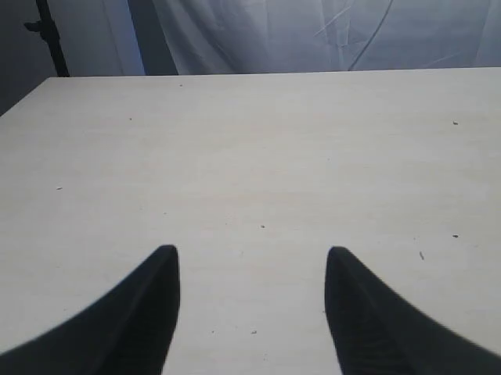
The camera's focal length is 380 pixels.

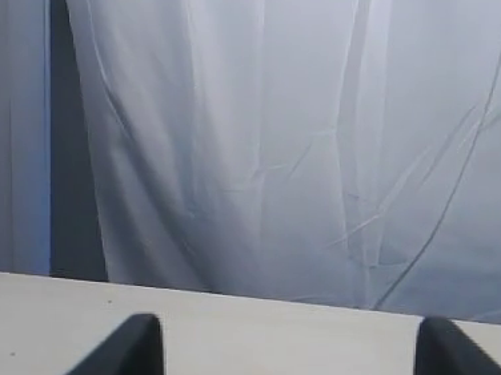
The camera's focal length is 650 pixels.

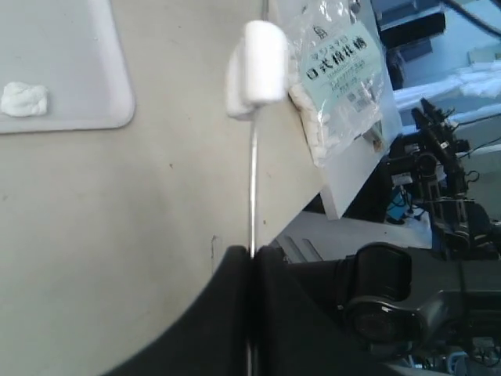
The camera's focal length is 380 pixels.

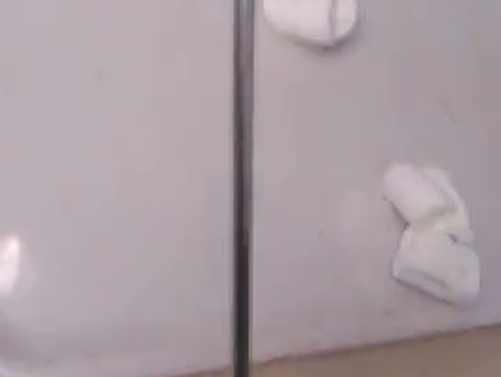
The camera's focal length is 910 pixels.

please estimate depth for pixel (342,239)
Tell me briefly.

Looks like 28.2 cm.

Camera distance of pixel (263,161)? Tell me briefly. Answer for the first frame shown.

44.5 cm from the camera.

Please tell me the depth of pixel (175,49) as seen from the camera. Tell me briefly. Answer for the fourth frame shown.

I'd say 27.1 cm.

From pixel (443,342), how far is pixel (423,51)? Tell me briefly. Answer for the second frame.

Just about 68.7 cm.

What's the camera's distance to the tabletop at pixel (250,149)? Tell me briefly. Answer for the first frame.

About 46.6 cm from the camera.

